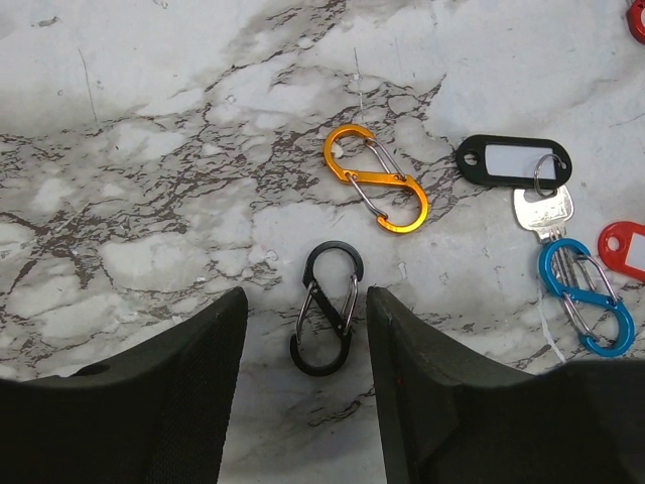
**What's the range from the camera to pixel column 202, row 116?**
Depth: 0.16 m.

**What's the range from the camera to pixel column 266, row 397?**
Depth: 0.15 m.

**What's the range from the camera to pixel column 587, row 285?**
Depth: 0.16 m.

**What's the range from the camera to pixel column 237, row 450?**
Depth: 0.15 m.

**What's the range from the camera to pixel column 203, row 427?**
Depth: 0.09 m.

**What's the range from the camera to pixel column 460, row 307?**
Depth: 0.16 m.

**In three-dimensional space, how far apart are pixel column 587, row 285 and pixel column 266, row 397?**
About 0.14 m.

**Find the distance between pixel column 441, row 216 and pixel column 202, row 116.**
0.11 m or so.

